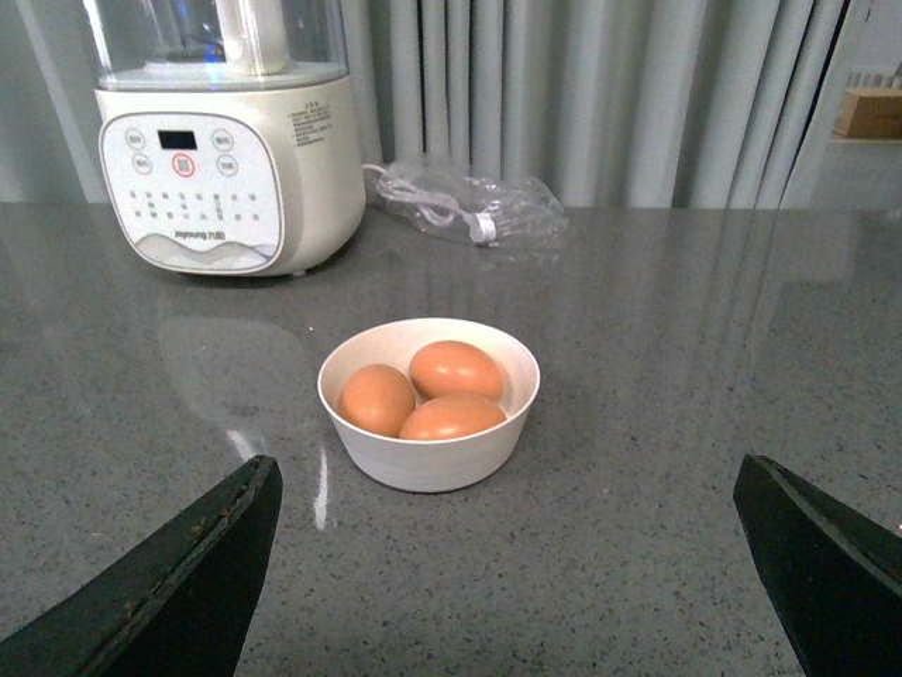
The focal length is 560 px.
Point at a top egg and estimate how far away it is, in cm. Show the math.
Position in the image: (446, 367)
Edge pixels: (409, 368), (500, 370)
Span in the image = √((500 - 409)² + (370 - 368)²) = 91 px
Physical span ≈ 5.4 cm
Depth = focal length · physical span / span in the image = 560 · 5.4 / 91 = 33.2 cm
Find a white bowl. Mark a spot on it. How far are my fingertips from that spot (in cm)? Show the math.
Where the fingertips would meet: at (496, 471), depth ≈ 10.0 cm
White bowl: at (402, 464), depth ≈ 26.6 cm
Forward = object depth - fingertip depth = 26.6 - 10.0 = 16.6 cm
Right of the fingertips ≈ -3.1 cm
Down from the fingertips ≈ 3.4 cm
Total distance = √(forward² + right² + down²) = √(16.6² + (-3.1)² + 3.4²) = 17.2 cm
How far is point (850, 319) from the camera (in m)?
0.447
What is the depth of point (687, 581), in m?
0.240
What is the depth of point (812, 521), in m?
0.080
